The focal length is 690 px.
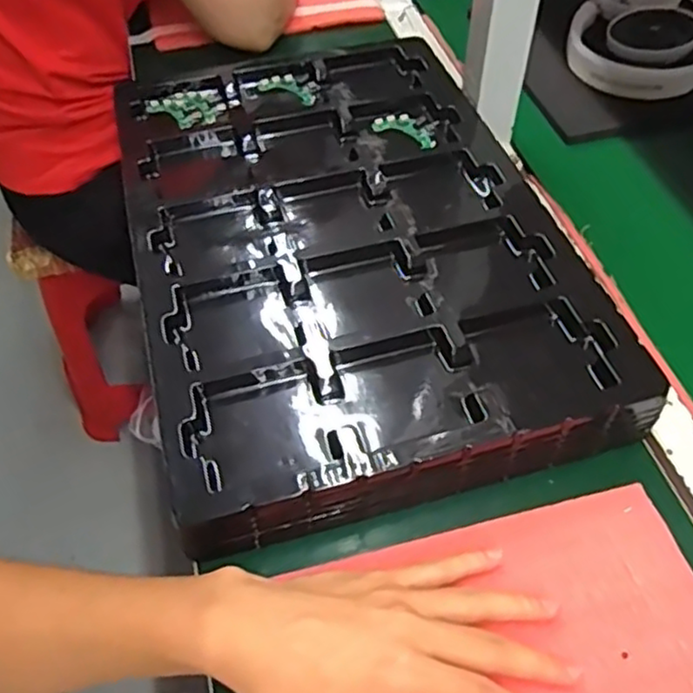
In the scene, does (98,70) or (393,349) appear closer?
(393,349)

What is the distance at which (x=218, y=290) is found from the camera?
495 millimetres

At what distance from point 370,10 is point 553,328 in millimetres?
515

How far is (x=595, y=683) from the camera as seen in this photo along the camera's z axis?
1.167 feet

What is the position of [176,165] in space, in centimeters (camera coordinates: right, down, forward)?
(-14.8, -15.7, 59.7)

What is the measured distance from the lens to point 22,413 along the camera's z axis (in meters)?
1.519

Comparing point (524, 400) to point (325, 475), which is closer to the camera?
point (325, 475)

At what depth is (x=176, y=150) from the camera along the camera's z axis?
597 mm

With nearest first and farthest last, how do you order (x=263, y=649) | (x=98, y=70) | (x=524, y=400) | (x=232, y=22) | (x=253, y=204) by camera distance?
(x=263, y=649) → (x=524, y=400) → (x=253, y=204) → (x=232, y=22) → (x=98, y=70)

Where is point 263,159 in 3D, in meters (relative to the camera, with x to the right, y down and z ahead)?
(-0.074, -0.167, 0.612)

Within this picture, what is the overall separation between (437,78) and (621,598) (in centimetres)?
47.0

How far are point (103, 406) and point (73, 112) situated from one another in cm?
61.1

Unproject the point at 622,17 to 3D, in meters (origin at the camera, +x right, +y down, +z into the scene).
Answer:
(0.293, -0.349, 0.728)

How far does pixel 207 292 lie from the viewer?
1.618 feet

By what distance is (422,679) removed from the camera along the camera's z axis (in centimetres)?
31.7

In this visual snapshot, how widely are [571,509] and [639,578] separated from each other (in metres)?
0.052

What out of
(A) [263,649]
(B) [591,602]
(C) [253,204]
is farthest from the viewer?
(C) [253,204]

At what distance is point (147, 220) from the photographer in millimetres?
525

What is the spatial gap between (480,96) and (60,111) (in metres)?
0.511

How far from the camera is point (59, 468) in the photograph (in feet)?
4.762

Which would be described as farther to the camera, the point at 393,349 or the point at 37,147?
the point at 37,147

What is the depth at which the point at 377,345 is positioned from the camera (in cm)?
45.1

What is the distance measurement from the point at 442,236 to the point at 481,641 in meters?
0.290
